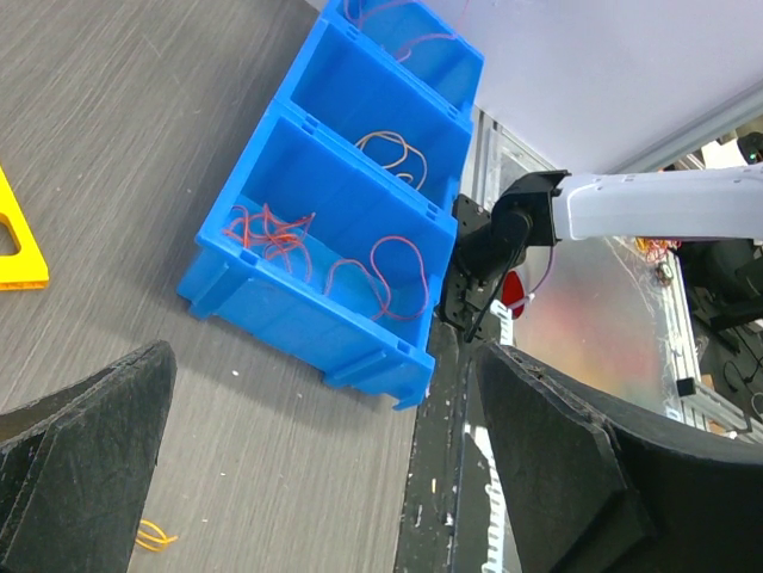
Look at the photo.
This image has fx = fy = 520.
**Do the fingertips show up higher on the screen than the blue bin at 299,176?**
no

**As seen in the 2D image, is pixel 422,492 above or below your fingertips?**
below

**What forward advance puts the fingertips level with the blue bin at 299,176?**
295 mm

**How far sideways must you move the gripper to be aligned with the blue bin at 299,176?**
35 mm left

